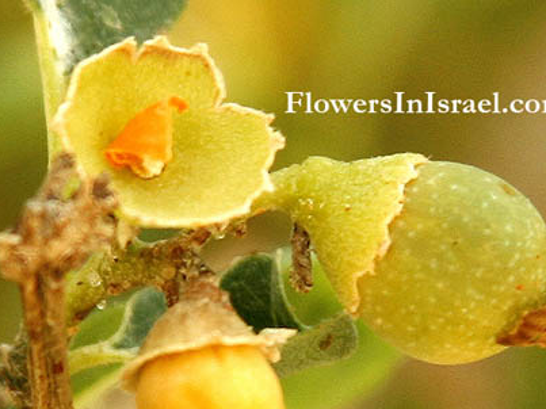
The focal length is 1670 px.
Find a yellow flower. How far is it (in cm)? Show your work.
Position in the image: (167, 134)
Opposite edges: (72, 75), (259, 194)
Apparent span = √((259 − 72)² + (194 − 75)²) = 222 px
Actual span ≈ 1.1 cm
Depth = focal length × actual span / apparent span = 1670 × 1.1 / 222 = 8.3 cm
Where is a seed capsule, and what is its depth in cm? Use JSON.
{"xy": [435, 257], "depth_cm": 8.5}
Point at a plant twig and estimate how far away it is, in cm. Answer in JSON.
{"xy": [45, 301], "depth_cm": 7.3}
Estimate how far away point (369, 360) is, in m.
0.122
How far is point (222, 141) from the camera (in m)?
0.086
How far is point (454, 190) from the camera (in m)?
0.086
